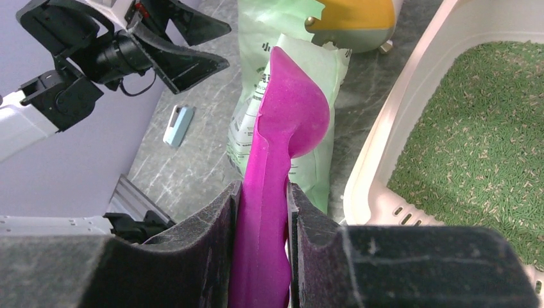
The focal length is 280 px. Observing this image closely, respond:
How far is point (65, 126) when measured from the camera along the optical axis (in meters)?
0.38

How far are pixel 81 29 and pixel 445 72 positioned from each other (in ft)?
1.63

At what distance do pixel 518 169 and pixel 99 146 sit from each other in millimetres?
884

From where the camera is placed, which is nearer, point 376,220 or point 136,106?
point 376,220

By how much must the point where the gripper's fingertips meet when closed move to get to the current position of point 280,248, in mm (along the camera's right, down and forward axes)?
(7, 20, -36)

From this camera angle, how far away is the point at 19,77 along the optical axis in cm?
58.7

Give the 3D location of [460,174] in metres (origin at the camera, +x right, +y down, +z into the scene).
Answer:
(0.245, 0.029, 0.368)

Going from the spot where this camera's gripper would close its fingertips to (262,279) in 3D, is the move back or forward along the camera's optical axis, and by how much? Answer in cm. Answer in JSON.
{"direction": "back", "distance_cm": 4.5}

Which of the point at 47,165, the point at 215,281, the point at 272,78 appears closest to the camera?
the point at 215,281

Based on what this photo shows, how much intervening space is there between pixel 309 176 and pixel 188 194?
356mm

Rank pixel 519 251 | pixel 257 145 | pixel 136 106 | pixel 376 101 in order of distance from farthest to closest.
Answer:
pixel 136 106 > pixel 376 101 > pixel 519 251 > pixel 257 145

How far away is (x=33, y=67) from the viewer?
1.962 feet

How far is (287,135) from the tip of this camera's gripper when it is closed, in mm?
33

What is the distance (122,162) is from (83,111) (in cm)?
47.8

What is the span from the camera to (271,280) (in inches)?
4.15

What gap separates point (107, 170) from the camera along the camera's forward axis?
31.03 inches

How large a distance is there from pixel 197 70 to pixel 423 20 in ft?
1.20

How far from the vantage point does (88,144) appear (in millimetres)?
729

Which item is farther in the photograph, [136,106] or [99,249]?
[136,106]

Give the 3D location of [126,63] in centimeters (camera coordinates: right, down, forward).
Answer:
(-20.0, -11.8, 36.7)

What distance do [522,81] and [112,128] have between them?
0.87 meters

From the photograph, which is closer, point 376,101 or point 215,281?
point 215,281

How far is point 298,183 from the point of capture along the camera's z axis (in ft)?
1.36

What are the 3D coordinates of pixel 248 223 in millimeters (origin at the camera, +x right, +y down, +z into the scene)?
(-12, 30, 119)

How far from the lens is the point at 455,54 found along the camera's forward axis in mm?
405

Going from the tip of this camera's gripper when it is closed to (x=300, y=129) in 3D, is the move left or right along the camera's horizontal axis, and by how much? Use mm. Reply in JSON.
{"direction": "right", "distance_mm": 20}

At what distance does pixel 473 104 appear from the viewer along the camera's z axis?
0.38 metres
